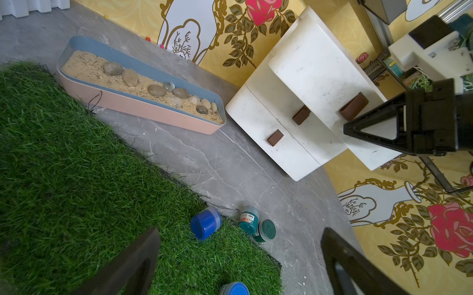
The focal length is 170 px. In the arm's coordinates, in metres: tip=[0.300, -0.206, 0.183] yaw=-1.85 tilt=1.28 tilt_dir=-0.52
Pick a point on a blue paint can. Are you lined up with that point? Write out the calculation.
Blue paint can: pixel (206, 222)
Spot straight below the gripper: (151, 268)
Gap right in the image ≈ 0.048 m
Gap up in the image ≈ 0.049 m
Image right, in the arm's axes = (cos(yaw), sin(yaw)) = (cos(-1.85), sin(-1.85)) = (-0.276, -0.961)
Image up, in the arm's axes = (-sin(yaw), cos(yaw)) = (0.961, -0.276)
Move = gap right × image right + gap up × image up = 0.048 × (-0.276, -0.961) + 0.049 × (0.961, -0.276) = (0.034, -0.060) m
Target = tip + move = (0.300, -0.206) + (0.034, -0.060) = (0.334, -0.266) m
Distance to move = √(0.034² + (-0.060)²) = 0.069 m
Lined up (within 0.02 m)? 0.069 ≥ 0.02, so no
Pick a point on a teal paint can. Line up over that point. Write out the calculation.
Teal paint can: pixel (250, 214)
Spot straight below the gripper: (151, 268)
Gap right in the image ≈ 0.138 m
Gap up in the image ≈ 0.081 m
Image right, in the arm's axes = (cos(yaw), sin(yaw)) = (cos(-1.85), sin(-1.85)) = (-0.276, -0.961)
Image up, in the arm's axes = (-sin(yaw), cos(yaw)) = (0.961, -0.276)
Move = gap right × image right + gap up × image up = 0.138 × (-0.276, -0.961) + 0.081 × (0.961, -0.276) = (0.040, -0.155) m
Target = tip + move = (0.300, -0.206) + (0.040, -0.155) = (0.340, -0.361) m
Distance to move = √(0.040² + (-0.155)²) = 0.160 m
Already lined up (within 0.02 m)? 0.160 ≥ 0.02, so no
